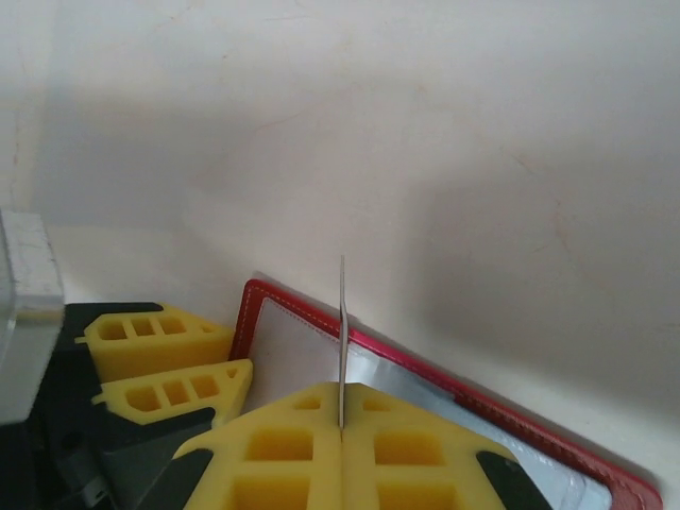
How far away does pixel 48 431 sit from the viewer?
0.123 meters

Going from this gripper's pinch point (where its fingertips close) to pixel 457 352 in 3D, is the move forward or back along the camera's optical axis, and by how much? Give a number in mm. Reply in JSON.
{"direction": "forward", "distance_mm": 48}

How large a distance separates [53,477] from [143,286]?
126 millimetres

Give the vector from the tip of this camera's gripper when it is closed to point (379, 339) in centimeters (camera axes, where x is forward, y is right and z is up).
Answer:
(6.3, 1.4, 0.2)

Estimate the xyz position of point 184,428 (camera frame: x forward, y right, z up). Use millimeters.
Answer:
(139, -51, -58)

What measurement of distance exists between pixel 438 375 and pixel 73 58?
0.310 m

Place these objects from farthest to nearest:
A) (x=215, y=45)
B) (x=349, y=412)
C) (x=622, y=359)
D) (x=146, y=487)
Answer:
(x=215, y=45), (x=146, y=487), (x=622, y=359), (x=349, y=412)

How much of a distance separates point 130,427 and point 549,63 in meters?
0.173

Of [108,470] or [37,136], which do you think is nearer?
[108,470]

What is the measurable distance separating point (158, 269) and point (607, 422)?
0.212 m

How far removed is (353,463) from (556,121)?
0.379 feet

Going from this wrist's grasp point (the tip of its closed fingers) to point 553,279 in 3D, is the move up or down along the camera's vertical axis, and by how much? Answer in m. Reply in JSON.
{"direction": "up", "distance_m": 0.026}

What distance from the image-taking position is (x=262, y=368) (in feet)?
0.607

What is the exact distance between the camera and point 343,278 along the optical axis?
16.4 cm

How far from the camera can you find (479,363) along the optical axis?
0.138 metres

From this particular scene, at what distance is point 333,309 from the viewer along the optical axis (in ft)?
0.553

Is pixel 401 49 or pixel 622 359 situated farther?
pixel 401 49

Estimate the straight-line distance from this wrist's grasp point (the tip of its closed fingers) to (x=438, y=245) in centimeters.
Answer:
7.2

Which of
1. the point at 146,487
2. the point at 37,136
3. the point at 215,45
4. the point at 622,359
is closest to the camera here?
the point at 622,359

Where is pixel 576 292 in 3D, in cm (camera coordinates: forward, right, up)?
(12.3, 7.1, -1.1)

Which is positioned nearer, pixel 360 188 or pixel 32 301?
pixel 32 301

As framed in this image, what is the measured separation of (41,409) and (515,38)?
0.189 m

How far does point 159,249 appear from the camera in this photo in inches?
9.03

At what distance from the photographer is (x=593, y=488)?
0.389 ft

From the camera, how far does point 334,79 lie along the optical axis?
0.169 m

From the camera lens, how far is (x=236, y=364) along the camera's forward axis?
0.176 meters

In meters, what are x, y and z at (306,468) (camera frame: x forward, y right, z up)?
(0.060, -0.005, -0.031)
